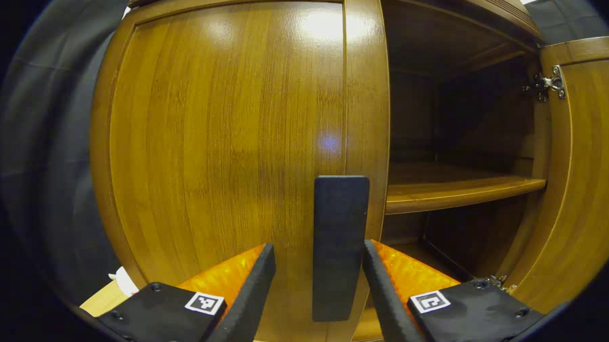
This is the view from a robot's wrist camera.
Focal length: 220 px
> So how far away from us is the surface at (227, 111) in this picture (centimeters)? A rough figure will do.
That's 15 cm.
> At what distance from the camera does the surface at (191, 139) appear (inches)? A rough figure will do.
6 in or so.
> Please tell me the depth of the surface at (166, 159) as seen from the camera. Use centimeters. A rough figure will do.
Its depth is about 15 cm.
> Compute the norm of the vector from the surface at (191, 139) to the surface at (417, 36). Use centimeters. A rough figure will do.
Approximately 30 cm.
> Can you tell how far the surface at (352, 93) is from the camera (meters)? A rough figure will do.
I'd estimate 0.14 m.
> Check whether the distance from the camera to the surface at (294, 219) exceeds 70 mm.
yes
